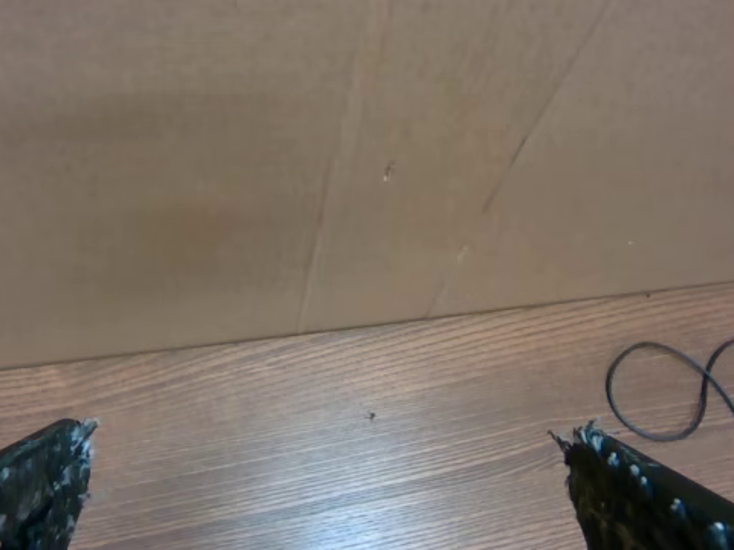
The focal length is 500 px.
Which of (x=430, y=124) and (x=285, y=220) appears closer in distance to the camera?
(x=430, y=124)

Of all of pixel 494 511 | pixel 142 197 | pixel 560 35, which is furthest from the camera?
pixel 494 511

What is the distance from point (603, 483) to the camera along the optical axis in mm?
87

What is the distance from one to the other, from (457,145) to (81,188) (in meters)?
0.251

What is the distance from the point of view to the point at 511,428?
20.24 inches

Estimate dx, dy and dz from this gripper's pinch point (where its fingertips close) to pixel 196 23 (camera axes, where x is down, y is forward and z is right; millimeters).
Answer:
(-157, 141, -76)

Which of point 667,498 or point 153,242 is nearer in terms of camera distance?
point 667,498

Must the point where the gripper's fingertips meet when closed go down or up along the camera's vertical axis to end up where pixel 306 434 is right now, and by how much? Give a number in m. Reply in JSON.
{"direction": "down", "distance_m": 0.118}

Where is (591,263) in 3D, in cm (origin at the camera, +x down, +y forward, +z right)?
(-1.2, 55.0, 24.0)

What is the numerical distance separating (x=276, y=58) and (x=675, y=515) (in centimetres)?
26.0

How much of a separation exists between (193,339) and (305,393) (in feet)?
0.405

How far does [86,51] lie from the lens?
0.233 metres

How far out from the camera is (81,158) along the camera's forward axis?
0.282 meters

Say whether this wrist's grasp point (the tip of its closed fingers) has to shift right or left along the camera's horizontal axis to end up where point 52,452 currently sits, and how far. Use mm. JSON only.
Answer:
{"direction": "left", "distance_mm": 47}

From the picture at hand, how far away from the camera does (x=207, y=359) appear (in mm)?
490

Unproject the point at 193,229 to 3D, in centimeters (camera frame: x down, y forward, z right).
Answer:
(-3.3, 35.6, -12.7)

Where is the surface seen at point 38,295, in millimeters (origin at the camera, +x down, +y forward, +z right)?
(16, 375, -259)

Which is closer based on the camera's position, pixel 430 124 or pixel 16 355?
pixel 430 124

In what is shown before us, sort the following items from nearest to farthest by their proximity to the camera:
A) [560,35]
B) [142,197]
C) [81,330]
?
[560,35] < [142,197] < [81,330]

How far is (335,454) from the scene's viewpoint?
0.465 m

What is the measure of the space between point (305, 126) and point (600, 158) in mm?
242

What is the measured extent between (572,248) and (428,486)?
274 mm

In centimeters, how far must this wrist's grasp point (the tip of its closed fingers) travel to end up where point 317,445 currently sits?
39.4

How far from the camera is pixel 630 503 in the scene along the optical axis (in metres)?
0.079

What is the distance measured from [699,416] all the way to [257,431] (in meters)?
0.480

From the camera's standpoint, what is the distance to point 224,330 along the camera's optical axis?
0.484 meters

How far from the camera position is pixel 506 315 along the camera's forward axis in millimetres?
591
